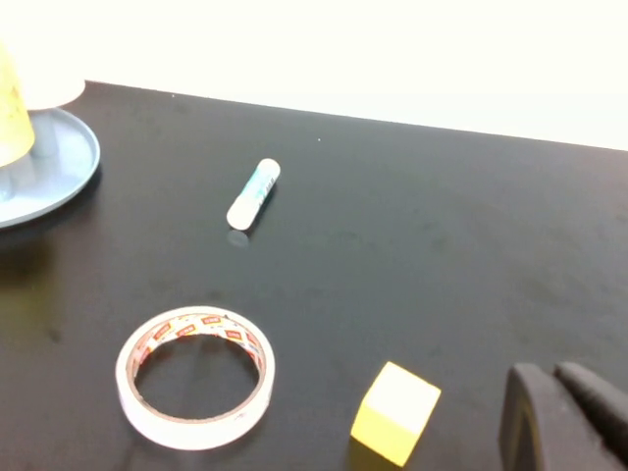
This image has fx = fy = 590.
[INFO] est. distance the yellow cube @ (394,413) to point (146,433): 13.9cm
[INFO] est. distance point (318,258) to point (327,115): 23.4cm
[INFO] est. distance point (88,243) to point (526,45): 47.7cm
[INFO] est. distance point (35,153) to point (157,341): 22.3cm
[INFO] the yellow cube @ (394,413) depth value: 32.7cm
